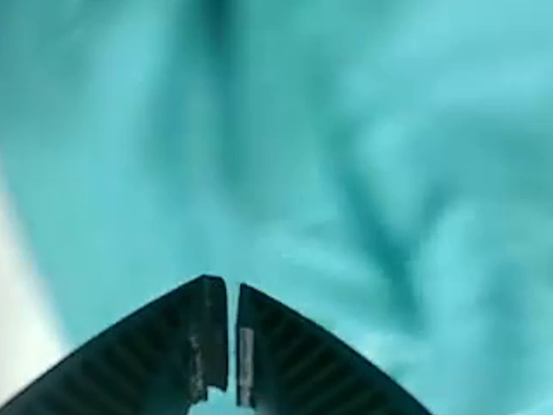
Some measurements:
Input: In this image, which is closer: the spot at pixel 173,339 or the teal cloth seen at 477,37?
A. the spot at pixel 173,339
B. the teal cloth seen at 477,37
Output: A
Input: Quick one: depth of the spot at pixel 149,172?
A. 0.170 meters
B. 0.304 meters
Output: A
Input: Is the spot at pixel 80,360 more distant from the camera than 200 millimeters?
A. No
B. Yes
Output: A
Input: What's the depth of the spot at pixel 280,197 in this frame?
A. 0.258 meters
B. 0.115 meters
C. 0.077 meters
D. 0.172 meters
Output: D
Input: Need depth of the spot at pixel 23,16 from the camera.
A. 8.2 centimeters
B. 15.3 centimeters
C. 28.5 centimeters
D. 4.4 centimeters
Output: B
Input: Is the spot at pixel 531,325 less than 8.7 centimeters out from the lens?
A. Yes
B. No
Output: B
